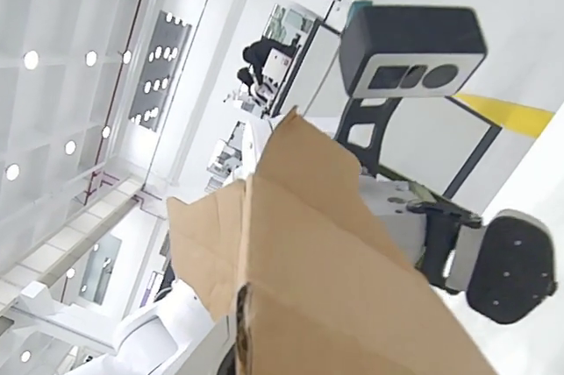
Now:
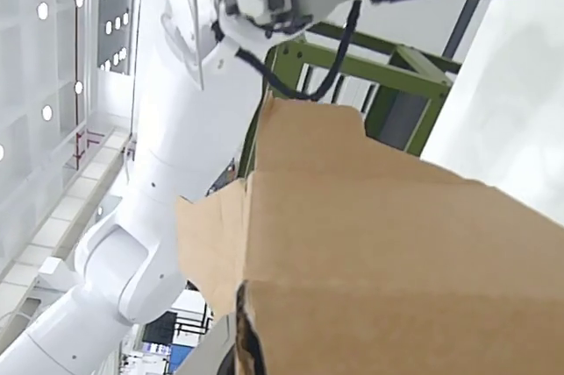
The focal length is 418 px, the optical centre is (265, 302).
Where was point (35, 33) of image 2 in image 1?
[78, 76]
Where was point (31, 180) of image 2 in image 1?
[37, 203]
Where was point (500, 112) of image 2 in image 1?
hidden
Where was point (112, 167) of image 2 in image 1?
[119, 210]
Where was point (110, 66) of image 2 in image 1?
[140, 120]
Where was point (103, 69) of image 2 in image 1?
[133, 121]
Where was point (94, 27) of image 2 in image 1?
[134, 83]
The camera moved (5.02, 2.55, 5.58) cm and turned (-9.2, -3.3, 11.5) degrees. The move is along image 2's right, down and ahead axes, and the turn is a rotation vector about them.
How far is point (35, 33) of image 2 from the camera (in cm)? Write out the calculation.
Match in image 1: (78, 76)
Lens distortion: too large to triangulate
Depth by eye ≈ 484.9 cm
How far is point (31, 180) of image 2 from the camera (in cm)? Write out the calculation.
Match in image 1: (37, 203)
Lens distortion: small
With the camera's turn undone = (37, 203) rotated by (9.2, 3.3, -11.5) degrees = (36, 180)
Disparity in x = 36 − 31 = 5 px, too small to triangulate
Depth by eye ≈ 536.6 cm
